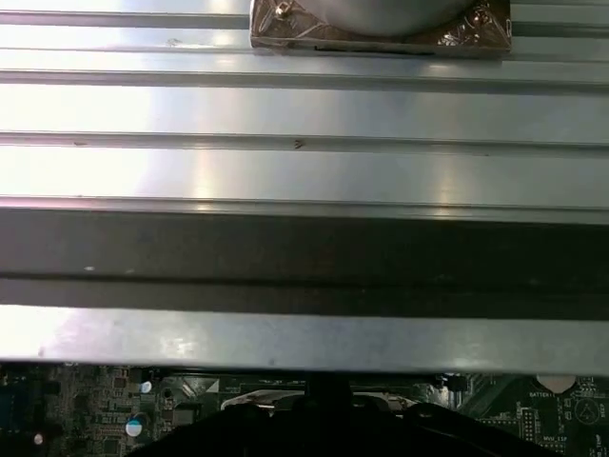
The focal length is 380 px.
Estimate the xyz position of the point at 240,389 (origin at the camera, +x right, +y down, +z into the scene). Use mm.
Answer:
(-31, 78, 187)

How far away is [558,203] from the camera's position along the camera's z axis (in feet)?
0.730

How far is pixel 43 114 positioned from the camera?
228mm

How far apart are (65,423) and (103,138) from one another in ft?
0.516

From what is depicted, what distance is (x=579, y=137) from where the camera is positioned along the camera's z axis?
226mm

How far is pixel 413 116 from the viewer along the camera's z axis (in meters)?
0.229

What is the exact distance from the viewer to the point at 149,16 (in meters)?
0.238

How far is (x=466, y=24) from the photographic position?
0.223m

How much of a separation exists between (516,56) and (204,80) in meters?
0.195

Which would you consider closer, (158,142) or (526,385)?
(526,385)

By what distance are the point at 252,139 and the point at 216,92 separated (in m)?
0.037

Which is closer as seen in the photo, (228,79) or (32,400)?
(32,400)

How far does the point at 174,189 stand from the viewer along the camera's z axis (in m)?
0.225

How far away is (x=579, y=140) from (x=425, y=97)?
0.096 m

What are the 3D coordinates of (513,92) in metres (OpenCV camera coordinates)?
(0.130, -0.086, 0.230)

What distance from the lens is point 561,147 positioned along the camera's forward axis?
227mm

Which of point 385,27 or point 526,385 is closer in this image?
point 526,385

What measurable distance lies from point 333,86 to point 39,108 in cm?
18.1

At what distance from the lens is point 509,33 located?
22.3 centimetres

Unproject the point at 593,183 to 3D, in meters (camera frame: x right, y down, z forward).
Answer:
(0.174, -0.029, 0.223)

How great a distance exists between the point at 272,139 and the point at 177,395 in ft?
0.494
